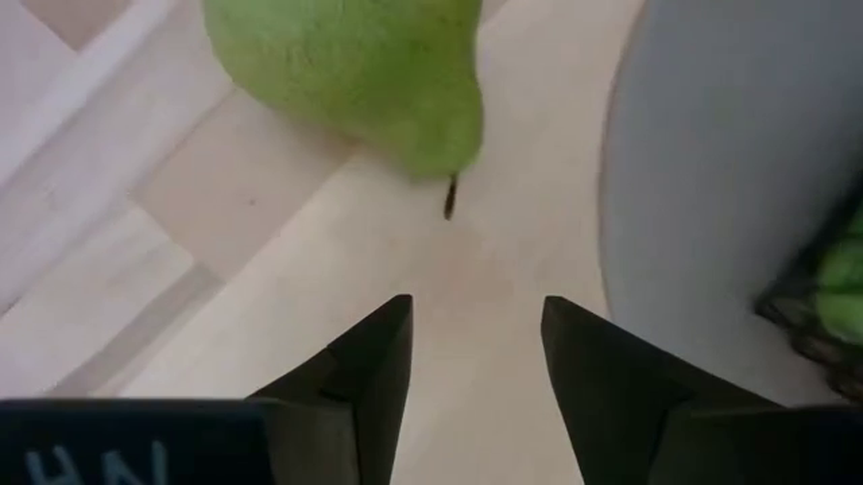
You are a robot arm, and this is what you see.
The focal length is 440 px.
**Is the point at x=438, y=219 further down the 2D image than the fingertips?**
no

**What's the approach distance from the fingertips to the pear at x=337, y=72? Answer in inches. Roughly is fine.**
approximately 1 in

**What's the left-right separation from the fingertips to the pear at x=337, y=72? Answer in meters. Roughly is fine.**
left 0.04 m

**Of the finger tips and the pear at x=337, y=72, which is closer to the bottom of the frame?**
the finger tips

